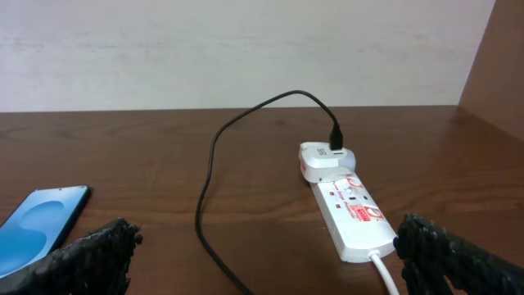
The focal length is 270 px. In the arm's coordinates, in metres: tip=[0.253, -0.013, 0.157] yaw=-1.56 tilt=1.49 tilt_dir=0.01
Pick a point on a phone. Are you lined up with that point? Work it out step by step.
Phone: at (35, 229)
Going straight down, the gripper lands: below the image
Error right in the image ≈ -0.249 m
Error up in the image ≈ 0.144 m
Image right, in the arm's axes = (cos(yaw), sin(yaw)) = (cos(-1.56), sin(-1.56)) = (0.011, -1.000)
Image up, in the arm's axes = (-sin(yaw), cos(yaw)) = (1.000, 0.011)
Move = error right × image right + error up × image up = -0.249 × (0.011, -1.000) + 0.144 × (1.000, 0.011) = (0.141, 0.251) m
New position = tip + move = (0.253, -0.013) + (0.141, 0.251) = (0.394, 0.238) m
Distance to move = √(0.141² + 0.251²) = 0.288 m
Lined up (within 0.02 m)? 0.288 ≥ 0.02, so no
